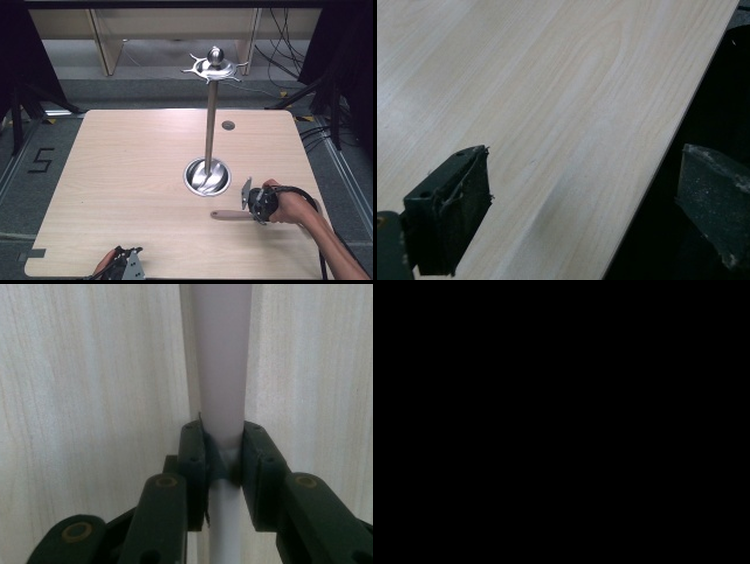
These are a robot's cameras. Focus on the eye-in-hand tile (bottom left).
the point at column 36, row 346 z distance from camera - 10.5 centimeters.
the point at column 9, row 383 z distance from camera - 10.9 centimeters.
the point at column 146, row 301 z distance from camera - 10.2 centimeters.
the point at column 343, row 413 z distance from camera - 11.6 centimeters.
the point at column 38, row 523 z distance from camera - 12.5 centimeters.
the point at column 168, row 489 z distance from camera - 6.7 centimeters.
